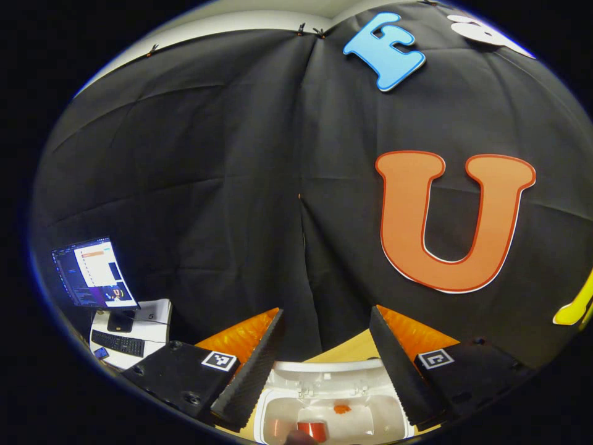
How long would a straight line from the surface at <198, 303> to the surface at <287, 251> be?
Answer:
around 0.51m
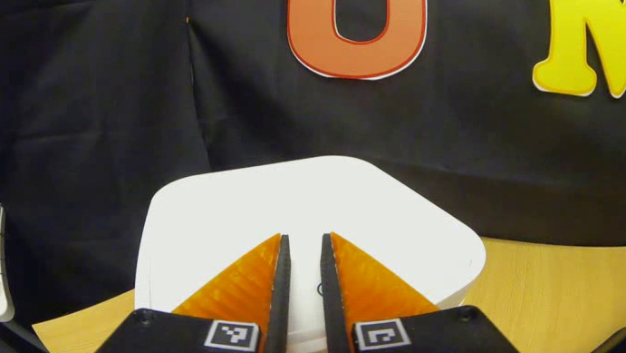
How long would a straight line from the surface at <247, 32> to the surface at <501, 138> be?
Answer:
around 0.53m
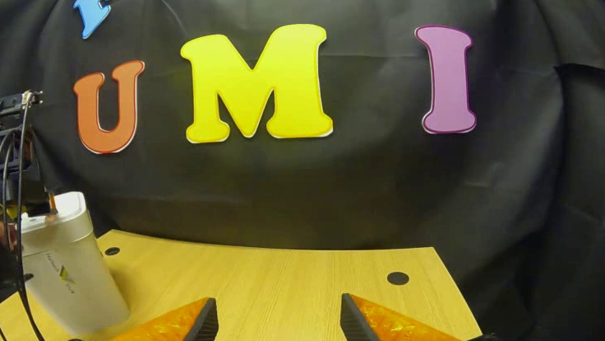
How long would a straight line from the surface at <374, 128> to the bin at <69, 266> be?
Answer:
around 0.69m
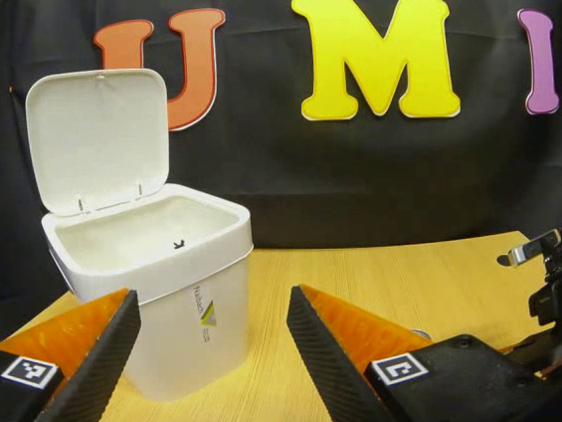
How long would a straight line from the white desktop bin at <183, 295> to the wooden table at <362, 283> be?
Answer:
around 0.42m
